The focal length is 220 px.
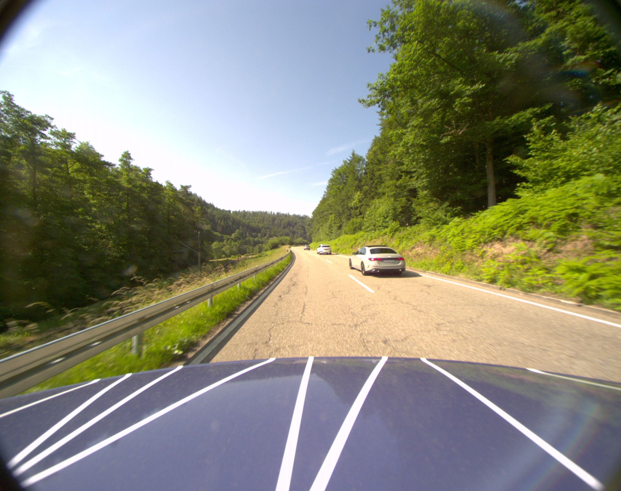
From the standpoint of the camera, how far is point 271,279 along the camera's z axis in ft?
35.2

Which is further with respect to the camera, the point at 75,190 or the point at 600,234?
the point at 75,190

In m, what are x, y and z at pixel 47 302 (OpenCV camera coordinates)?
(-29.66, 6.13, 24.44)

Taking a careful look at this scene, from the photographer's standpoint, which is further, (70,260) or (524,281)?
(70,260)

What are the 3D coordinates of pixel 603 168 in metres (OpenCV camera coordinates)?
(9.11, -2.49, 6.81)

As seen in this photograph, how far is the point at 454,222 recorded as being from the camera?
42.6 ft

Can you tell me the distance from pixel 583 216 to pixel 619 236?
1.03m

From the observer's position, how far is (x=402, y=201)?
29.5m

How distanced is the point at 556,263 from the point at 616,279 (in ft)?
6.26

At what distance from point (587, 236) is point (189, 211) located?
8376 cm

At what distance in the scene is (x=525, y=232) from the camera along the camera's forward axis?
26.4ft

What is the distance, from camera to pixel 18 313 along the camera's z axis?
73.0 ft

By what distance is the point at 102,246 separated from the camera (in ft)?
118

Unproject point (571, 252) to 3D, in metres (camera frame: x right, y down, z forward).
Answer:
(7.32, 0.13, 6.15)

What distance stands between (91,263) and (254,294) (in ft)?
121

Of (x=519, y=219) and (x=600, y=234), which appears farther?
(x=519, y=219)

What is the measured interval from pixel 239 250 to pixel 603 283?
80.0m

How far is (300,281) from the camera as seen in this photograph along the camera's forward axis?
34.0ft

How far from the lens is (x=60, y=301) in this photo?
82.5ft

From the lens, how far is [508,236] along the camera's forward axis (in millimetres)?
8523

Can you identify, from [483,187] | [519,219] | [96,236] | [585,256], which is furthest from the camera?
[96,236]

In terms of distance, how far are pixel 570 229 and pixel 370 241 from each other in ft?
70.9

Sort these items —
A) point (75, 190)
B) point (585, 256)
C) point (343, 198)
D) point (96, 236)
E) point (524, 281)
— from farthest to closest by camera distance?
point (343, 198)
point (96, 236)
point (75, 190)
point (524, 281)
point (585, 256)
